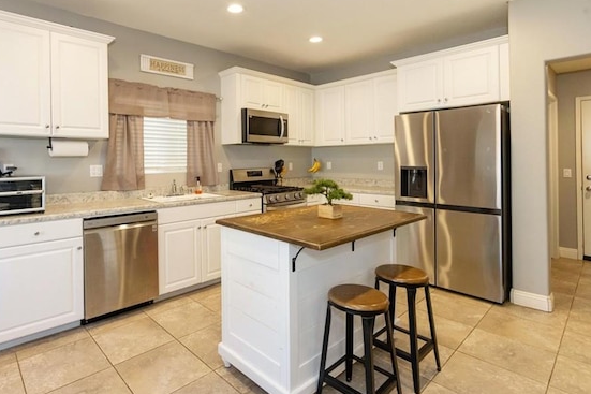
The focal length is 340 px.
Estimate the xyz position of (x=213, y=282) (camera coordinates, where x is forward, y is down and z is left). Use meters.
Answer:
(3.70, 0.92, 0.88)

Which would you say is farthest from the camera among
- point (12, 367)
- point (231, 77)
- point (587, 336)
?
point (231, 77)

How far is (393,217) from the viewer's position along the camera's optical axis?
2.36 m

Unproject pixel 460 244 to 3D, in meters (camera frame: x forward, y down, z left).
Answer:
(3.41, 0.45, -1.57)

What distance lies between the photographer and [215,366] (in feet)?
7.35

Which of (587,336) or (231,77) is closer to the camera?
(587,336)

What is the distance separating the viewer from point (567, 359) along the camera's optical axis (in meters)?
2.40

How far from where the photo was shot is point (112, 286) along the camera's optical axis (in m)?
2.80

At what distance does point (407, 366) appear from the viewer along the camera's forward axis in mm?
2286

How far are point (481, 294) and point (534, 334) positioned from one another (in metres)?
0.62

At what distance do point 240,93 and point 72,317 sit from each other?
2828mm

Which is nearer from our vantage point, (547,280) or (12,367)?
(12,367)

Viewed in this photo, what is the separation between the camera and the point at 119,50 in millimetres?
3317

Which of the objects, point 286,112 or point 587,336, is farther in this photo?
point 286,112

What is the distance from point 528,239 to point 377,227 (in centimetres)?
196

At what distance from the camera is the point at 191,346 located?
248cm

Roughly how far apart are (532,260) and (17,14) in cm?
473

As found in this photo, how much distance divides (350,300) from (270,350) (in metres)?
0.55

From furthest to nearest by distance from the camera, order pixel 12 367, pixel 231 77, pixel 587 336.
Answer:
1. pixel 231 77
2. pixel 587 336
3. pixel 12 367

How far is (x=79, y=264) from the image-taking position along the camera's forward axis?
261 cm

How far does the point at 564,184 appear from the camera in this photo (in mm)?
4738

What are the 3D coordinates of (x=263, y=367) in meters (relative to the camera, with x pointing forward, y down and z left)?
(1.98, 0.97, 0.19)

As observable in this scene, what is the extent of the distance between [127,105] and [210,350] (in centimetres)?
245
